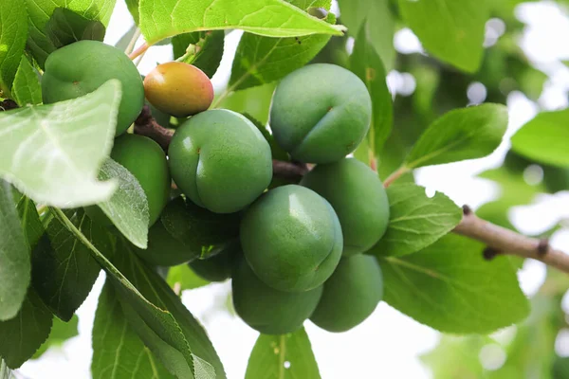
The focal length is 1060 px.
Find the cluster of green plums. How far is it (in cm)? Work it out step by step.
Location: (235, 177)
Endpoints: (67, 46), (380, 288)
Size in the image = sqrt((380 - 67)^2 + (288 - 46)^2) = 396 px
True size: about 13.2 cm
Distance from the camera = focal length * true size / size in the image = 1060 * 13.2 / 396 = 35.3 cm
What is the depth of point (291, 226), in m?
0.339
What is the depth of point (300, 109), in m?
0.361
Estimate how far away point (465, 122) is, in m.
0.425
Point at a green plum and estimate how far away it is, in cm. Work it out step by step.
Location: (291, 238)
Endpoints: (272, 189), (311, 288)
Size in the image = sqrt((311 - 272)^2 + (288 - 189)^2) = 106 px
True size: about 3.4 cm
Distance from the camera = focal length * true size / size in the image = 1060 * 3.4 / 106 = 34.0 cm
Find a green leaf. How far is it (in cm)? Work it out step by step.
Location: (455, 287)
Endpoints: (383, 272), (527, 302)
Size in the image = sqrt((527 - 383)^2 + (302 - 272)^2) = 147 px
True size: about 6.2 cm
Distance from the camera = focal length * true size / size in the image = 1060 * 6.2 / 147 = 44.7 cm
